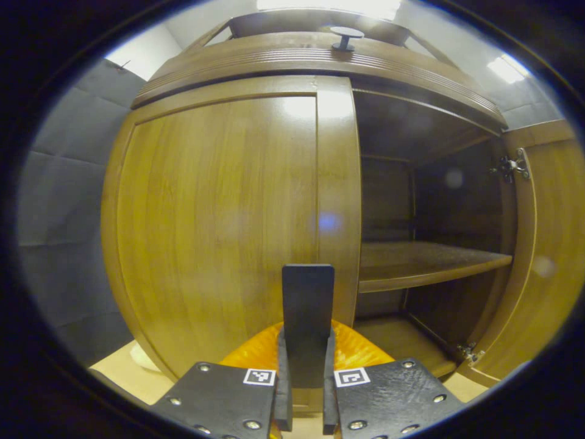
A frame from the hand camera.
depth to the black handle at (308, 305) (cm): 10.5
pixel (164, 290) depth value (cm): 14.5
pixel (311, 344)/pixel (297, 115) farther from lens: pixel (297, 115)
distance pixel (297, 115) to pixel (278, 308) (cm): 17.8
depth to pixel (308, 186) (cm): 14.0
pixel (162, 146) camera distance (cm): 14.9
measured distance pixel (183, 130) to the black handle at (308, 305) (cm): 19.8
